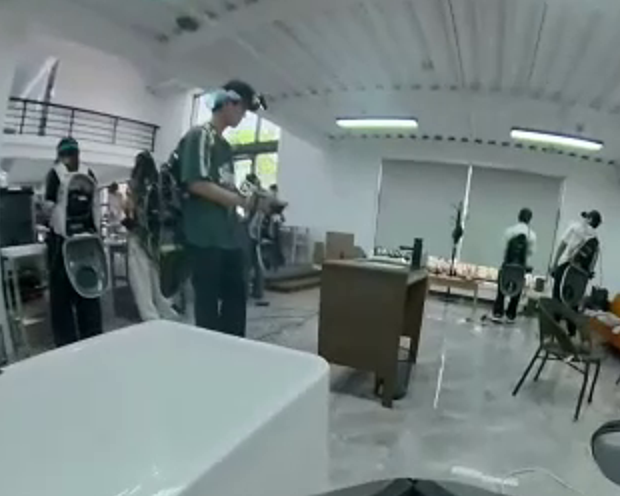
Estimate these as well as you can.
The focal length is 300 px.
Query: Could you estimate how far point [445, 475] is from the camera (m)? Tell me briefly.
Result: Depth: 0.86 metres.
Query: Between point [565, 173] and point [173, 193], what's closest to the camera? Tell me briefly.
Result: Point [173, 193], it seems.
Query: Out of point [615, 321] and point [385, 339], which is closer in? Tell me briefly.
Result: Looks like point [385, 339].
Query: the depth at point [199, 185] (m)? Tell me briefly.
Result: It's roughly 1.61 metres from the lens.
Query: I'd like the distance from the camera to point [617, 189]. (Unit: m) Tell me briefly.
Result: I'd say 3.15 metres.
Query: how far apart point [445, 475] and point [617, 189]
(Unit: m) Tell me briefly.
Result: It's about 5.03 metres.
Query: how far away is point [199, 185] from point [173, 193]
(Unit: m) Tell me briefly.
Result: They're about 0.20 metres apart.
